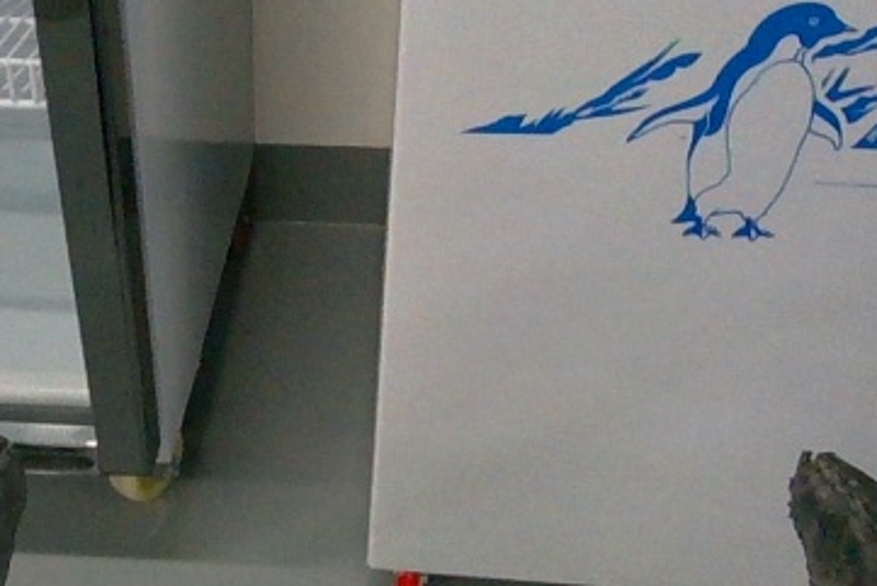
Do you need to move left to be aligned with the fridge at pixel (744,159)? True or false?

false

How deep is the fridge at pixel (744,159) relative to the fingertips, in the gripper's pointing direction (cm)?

35.6 cm more.

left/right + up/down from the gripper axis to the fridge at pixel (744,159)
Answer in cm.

The gripper should go 19.7 cm right and 11.5 cm down.

